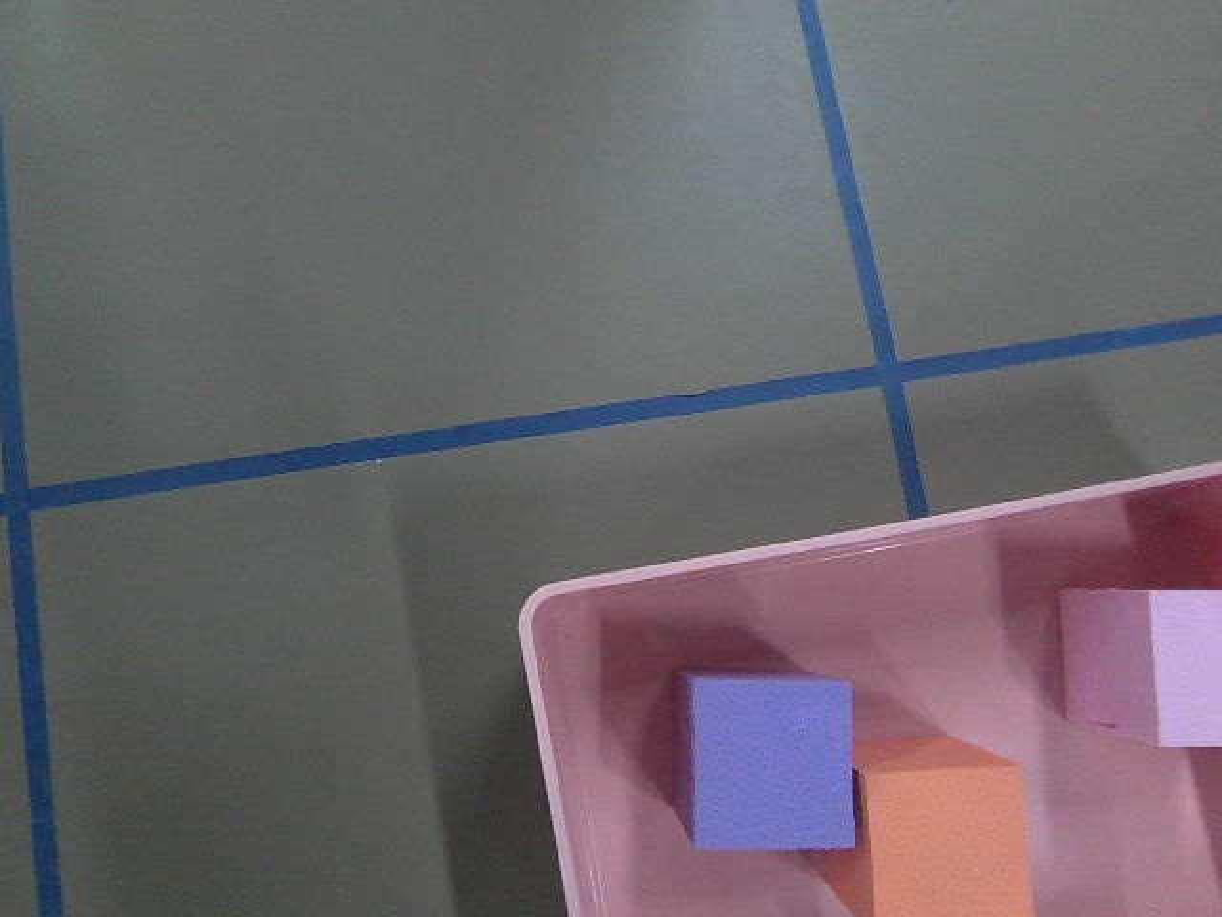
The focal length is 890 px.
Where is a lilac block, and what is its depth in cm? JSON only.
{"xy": [1142, 650], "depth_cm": 35.8}
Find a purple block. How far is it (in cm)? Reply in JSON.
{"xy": [760, 740], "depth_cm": 33.8}
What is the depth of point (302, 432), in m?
0.407
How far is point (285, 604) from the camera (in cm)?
39.7
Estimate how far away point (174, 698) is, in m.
0.389
